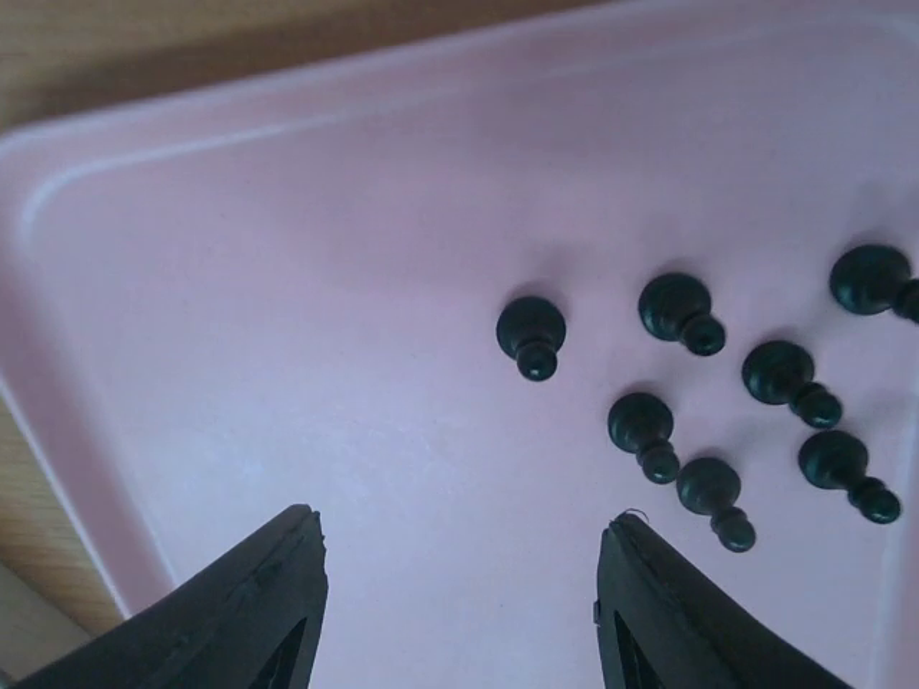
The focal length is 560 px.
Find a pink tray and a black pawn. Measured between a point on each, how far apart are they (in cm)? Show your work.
Pink tray: pixel (260, 273), depth ≈ 12.9 cm
Black pawn: pixel (707, 481), depth ≈ 14.1 cm
Gap across the image ≈ 12.0 cm
Depth gap = 14.1 − 12.9 = 1.2 cm
Distance = √(gap across the image² + depth gap²) = √(12.0² + 1.2²) = 12.1 cm
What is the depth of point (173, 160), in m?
0.12
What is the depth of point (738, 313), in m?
0.13
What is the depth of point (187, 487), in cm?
15.2
